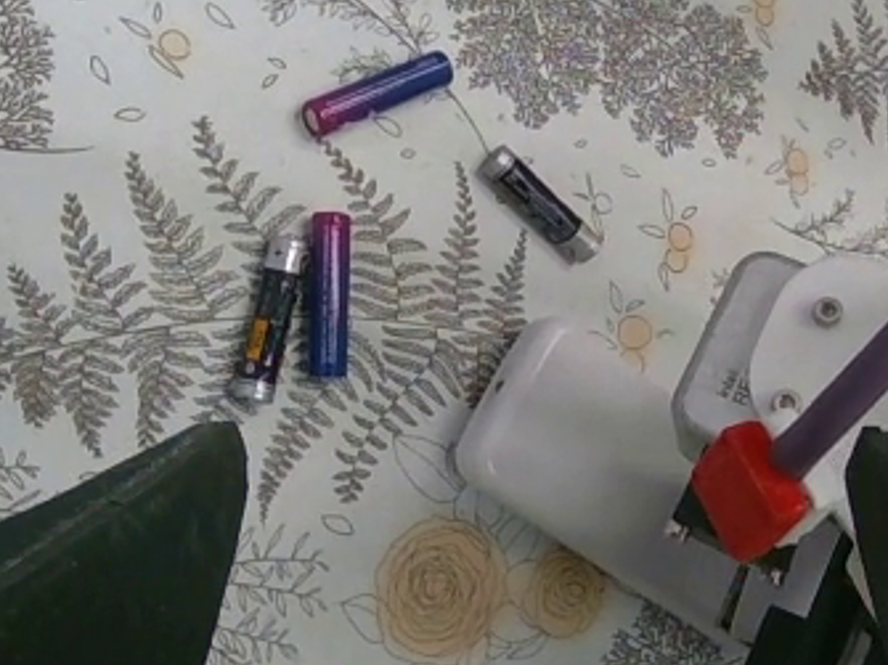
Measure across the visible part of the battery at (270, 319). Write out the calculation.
True size ≈ 4.3 cm
Edge pixels: (249, 400), (294, 234)
Size in the image = √((294 − 249)² + (400 − 234)²) = 172 px
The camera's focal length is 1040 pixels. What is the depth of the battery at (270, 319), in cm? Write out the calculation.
Distance = focal length × true size / size in the image = 1040 × 4.3 / 172 = 26.0 cm
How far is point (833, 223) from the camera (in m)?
0.38
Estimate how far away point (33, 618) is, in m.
0.09
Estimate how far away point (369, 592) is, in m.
0.28
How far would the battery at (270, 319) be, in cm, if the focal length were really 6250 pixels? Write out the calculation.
Distance = focal length × true size / size in the image = 6250 × 4.3 / 172 = 156.2 cm
